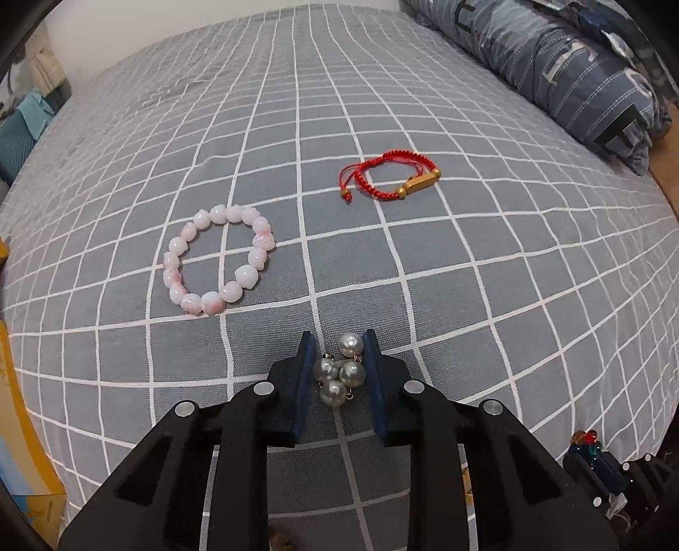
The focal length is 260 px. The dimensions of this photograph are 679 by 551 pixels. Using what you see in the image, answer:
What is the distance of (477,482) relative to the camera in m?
0.048

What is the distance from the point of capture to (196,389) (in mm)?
108

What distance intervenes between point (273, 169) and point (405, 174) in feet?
0.323

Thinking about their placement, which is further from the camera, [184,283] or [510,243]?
[510,243]

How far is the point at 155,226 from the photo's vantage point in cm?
15.5

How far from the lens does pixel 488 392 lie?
4.43 inches

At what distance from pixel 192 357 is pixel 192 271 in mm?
51

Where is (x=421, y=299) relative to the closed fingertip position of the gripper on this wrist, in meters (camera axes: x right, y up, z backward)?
(0.044, 0.024, -0.004)

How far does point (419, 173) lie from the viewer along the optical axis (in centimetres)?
17.9

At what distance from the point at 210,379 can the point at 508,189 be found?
25.5 centimetres

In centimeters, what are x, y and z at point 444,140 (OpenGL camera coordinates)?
(10.1, 13.1, -21.0)

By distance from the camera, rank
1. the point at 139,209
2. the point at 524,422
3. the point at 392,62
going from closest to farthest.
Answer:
1. the point at 524,422
2. the point at 139,209
3. the point at 392,62

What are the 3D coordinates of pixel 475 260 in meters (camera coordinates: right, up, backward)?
(0.085, 0.011, -0.147)

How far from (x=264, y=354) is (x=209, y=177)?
0.148 metres

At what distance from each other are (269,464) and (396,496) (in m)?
0.062

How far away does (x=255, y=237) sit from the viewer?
0.140 meters

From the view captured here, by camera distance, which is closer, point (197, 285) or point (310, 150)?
point (197, 285)

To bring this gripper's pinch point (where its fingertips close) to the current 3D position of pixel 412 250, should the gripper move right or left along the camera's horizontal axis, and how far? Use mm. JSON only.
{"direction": "right", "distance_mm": 43}

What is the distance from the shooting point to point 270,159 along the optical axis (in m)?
0.188

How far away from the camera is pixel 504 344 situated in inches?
4.88

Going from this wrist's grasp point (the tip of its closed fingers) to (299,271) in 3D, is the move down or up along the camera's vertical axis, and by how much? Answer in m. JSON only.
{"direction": "up", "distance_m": 0.039}

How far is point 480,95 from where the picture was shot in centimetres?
30.3

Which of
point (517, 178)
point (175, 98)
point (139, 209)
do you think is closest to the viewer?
point (139, 209)

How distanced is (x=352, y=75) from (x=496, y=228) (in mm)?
321

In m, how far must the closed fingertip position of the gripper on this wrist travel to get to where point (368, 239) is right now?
0.063

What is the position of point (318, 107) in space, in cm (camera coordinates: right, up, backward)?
(-2.2, 18.7, -24.0)

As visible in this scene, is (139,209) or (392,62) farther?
(392,62)
